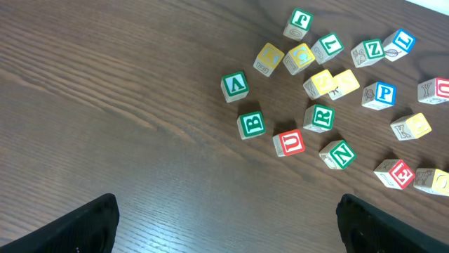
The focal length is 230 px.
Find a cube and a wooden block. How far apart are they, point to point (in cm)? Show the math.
Cube: at (393, 172), depth ~ 30.7 cm
Wooden block: at (270, 56), depth ~ 32.0 cm
Gap in the image plane ~ 23.1 cm
Depth gap = 32.0 - 30.7 = 1.3 cm
Straight-line distance = sqrt(gap in the image plane**2 + depth gap**2) = sqrt(23.1**2 + 1.3**2) = 23.1 cm
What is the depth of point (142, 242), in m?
0.296
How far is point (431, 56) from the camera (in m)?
0.377
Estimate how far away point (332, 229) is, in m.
0.318
